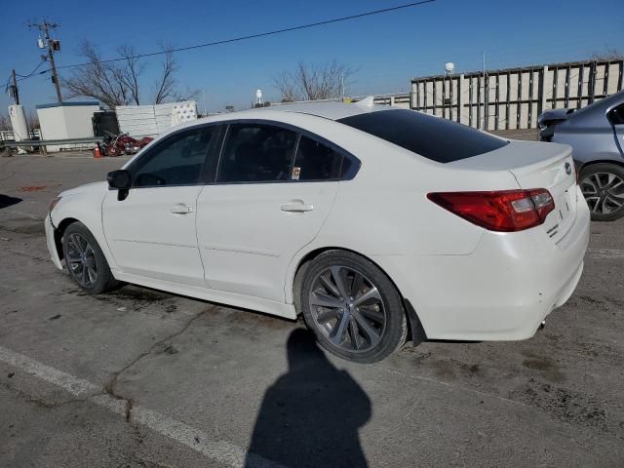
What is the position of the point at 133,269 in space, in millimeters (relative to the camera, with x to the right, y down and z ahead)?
(-1537, 306, 4379)

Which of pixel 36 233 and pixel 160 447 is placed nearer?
pixel 160 447

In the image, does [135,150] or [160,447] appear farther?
[135,150]

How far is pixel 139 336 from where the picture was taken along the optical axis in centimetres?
391

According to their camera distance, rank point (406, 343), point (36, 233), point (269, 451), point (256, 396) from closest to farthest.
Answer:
point (269, 451)
point (256, 396)
point (406, 343)
point (36, 233)

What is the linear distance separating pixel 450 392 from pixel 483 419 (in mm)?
288

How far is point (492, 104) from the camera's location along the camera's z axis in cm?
2170

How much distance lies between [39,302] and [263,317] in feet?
7.55

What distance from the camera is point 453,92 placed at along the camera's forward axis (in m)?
22.2

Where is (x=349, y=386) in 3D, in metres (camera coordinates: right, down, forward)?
(0.22, 0.90, 3.01)

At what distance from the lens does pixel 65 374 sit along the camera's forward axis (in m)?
3.38

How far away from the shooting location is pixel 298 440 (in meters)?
2.57

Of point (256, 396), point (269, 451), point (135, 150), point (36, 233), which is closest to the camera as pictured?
point (269, 451)

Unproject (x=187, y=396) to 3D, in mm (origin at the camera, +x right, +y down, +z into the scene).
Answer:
(-739, 965, 3031)

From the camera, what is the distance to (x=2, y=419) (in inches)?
114

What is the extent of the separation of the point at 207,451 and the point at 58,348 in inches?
74.5

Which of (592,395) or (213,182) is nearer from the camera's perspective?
(592,395)

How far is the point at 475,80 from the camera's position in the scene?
21.7 m

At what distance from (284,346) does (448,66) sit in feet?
66.3

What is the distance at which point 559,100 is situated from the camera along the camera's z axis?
20.5m

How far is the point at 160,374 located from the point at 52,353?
1.00 metres

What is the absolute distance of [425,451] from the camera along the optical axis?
7.91ft

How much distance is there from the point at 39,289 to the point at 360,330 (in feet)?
12.2
